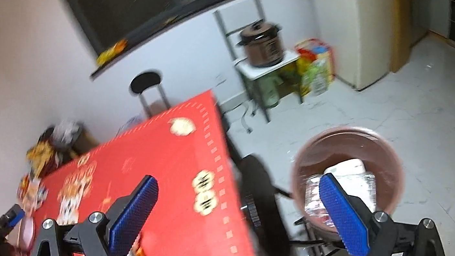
Need the closer of the bin and the brown cooker to the camera. Return JSON. Answer: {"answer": "bin"}
How wide should I open the fingers to get around the brown cooker (millimeters)? Return JSON. Answer: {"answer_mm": 259}
what's the real distance the black stool at x=146, y=80 to the fridge at x=364, y=0
Report lengths in millimeters. Return JSON. Answer: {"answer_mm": 1508}
Looking at this photo, what's the depth of the black stool (millimeters)? Return JSON. Answer: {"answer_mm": 1123}
Q: distance between the brown cooker at x=262, y=44 and the bin at x=348, y=156 (millimeters)? Return JSON. Answer: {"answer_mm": 894}
